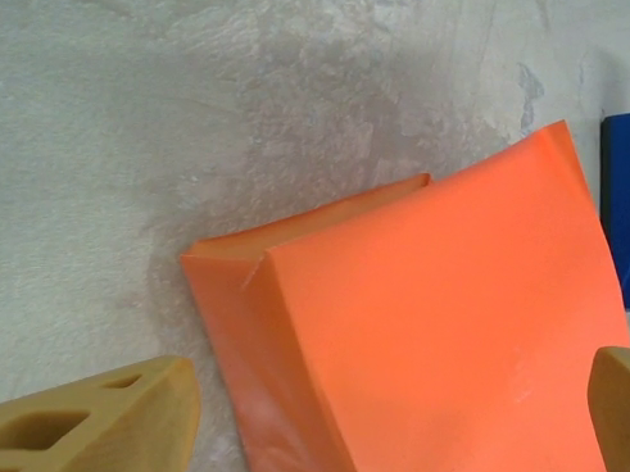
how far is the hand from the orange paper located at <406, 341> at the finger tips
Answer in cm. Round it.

Approximately 4 cm.

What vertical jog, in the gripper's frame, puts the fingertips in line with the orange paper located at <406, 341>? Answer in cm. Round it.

2 cm down.

